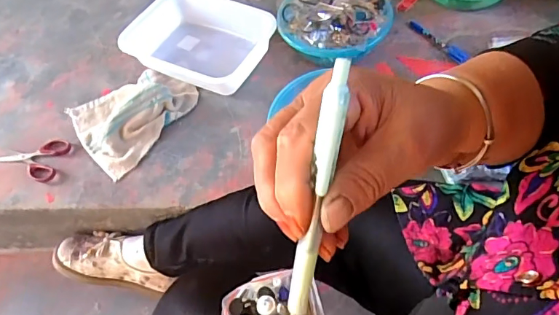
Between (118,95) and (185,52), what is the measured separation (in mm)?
171

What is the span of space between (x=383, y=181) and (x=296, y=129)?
0.046 meters

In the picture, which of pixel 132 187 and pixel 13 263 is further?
pixel 13 263

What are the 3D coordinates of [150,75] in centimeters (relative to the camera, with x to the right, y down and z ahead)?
(-27.1, -17.5, 92.2)

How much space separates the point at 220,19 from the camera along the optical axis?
964mm

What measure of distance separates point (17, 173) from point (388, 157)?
83.2 centimetres

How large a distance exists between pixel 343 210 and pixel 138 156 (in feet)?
2.295

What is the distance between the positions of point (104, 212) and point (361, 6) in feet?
1.981

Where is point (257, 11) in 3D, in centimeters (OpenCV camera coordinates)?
(-4.7, -31.2, 91.2)

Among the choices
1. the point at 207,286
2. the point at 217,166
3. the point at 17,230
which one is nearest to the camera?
the point at 207,286

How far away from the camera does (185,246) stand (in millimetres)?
723

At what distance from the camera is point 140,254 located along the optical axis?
788mm

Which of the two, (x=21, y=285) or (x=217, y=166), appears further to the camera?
(x=21, y=285)

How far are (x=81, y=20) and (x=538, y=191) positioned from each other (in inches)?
42.76

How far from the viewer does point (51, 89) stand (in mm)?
966

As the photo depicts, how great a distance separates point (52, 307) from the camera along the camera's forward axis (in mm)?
916

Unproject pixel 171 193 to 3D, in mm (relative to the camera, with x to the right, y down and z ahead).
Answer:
(-185, 58, 776)

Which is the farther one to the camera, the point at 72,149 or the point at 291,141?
the point at 72,149

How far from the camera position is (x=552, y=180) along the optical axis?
0.268m

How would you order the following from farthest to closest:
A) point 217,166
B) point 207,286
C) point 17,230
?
1. point 17,230
2. point 217,166
3. point 207,286

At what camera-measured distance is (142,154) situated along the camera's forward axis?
0.830 metres

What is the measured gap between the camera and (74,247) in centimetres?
81.8

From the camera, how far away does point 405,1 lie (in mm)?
970
